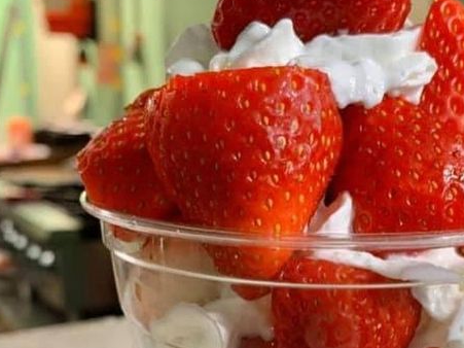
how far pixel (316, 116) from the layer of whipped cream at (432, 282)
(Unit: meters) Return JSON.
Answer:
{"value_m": 0.040}
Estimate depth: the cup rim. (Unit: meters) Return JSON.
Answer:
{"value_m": 0.263}
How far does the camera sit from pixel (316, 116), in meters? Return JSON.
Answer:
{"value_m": 0.272}
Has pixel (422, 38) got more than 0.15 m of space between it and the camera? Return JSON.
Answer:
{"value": true}
